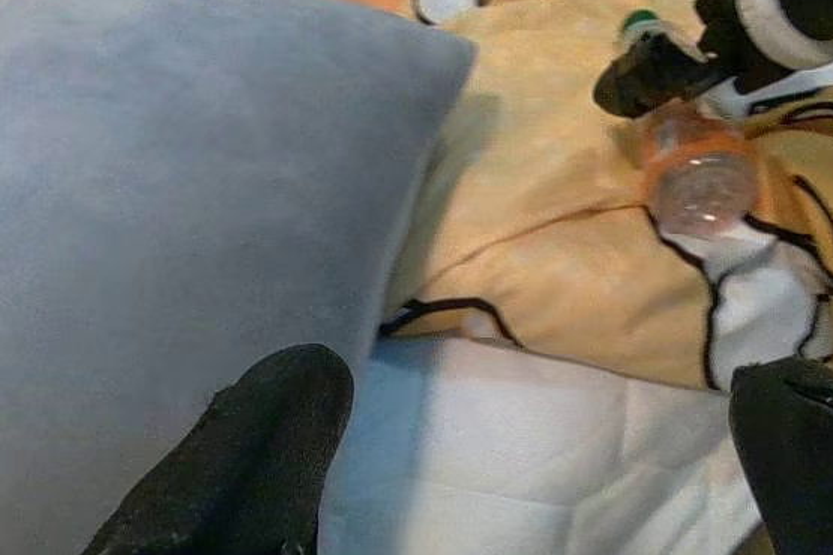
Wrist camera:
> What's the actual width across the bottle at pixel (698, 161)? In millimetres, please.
53 millimetres
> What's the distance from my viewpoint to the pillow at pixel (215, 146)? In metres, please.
0.22 metres
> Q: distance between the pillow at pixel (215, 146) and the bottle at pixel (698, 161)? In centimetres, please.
21 centimetres
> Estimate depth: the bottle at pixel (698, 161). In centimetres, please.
30 centimetres
